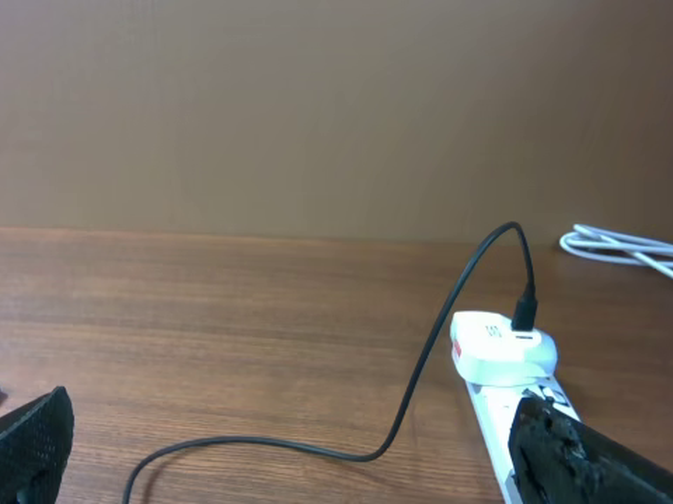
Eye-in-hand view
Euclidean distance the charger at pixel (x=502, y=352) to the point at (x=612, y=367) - 15.1cm.
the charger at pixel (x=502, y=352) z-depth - 34.2cm.
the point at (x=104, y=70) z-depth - 53.4cm.
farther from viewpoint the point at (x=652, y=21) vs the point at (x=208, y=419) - The point at (x=652, y=21).
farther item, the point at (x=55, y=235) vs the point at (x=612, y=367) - The point at (x=55, y=235).
